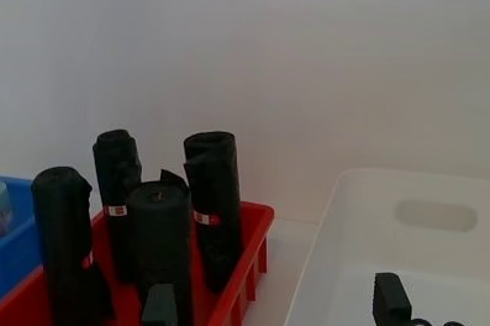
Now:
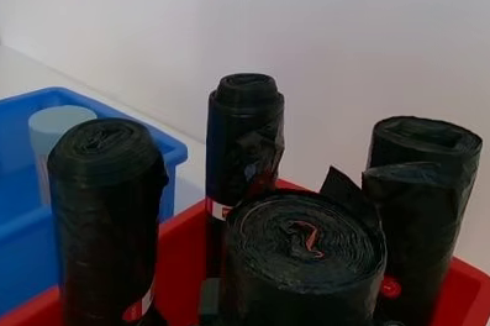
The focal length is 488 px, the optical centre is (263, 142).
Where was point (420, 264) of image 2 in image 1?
[222, 202]
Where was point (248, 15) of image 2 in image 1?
[93, 91]
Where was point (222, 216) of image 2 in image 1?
[115, 213]
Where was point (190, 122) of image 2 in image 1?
hidden
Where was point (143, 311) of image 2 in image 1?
[91, 262]
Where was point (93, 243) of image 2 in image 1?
[63, 226]
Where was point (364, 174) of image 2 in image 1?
[185, 164]
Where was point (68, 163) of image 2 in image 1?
[45, 188]
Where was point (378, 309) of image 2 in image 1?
[210, 232]
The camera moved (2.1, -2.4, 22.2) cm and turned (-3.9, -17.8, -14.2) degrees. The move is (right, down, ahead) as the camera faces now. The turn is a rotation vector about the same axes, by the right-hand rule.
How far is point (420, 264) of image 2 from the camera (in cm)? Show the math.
Match in image 1: (222, 202)
Lens distortion: small
Corrected for the turn = (222, 202) rotated by (3.9, 17.8, 14.2) degrees = (364, 176)
Disparity in y = 176 − 264 = -88 px
Pixels from centre = 176 − 142 = 34 px
Depth = (focal length × move down − pixels from centre × move ahead) ÷ disparity = (488 × (-2.4) − 34 × 22.2) ÷ (-88) = (-1171.2 − 754.8) ÷ (-88) = -1926 ÷ (-88) = 21.9 cm
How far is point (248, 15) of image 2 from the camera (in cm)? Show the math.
Match in image 1: (93, 91)
Lens distortion: small
Corrected for the turn = (93, 91) rotated by (3.9, 17.8, 14.2) degrees = (269, 40)
Disparity in y = 40 − 15 = 25 px
Pixels from centre = 40 − 142 = -102 px
Depth = (focal length × move down − pixels from centre × move ahead) ÷ disparity = (488 × (-2.4) − (-102) × 22.2) ÷ 25 = (-1171.2 − (-2264.4)) ÷ 25 = 1093.2 ÷ 25 = 43.7 cm
